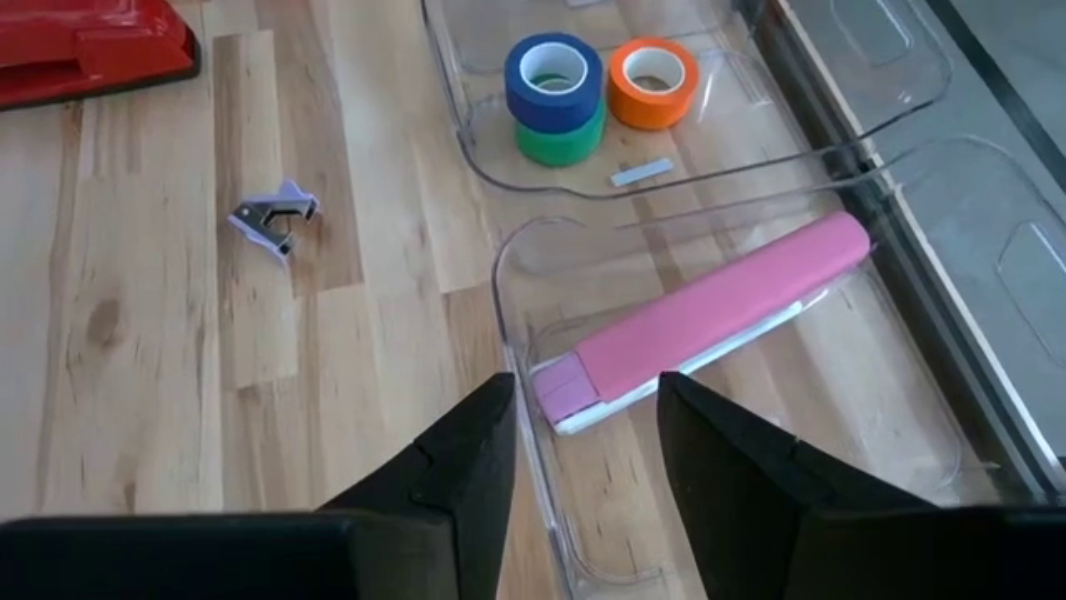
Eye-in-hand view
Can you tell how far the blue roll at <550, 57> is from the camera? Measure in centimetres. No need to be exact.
~35 centimetres
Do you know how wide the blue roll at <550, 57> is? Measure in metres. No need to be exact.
~0.06 metres
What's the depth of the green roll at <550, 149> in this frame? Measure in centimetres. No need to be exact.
~36 centimetres
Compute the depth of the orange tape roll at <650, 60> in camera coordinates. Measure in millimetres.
~381 millimetres
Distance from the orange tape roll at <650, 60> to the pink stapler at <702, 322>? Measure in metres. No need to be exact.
~0.22 metres
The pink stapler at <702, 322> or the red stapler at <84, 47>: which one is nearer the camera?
the pink stapler
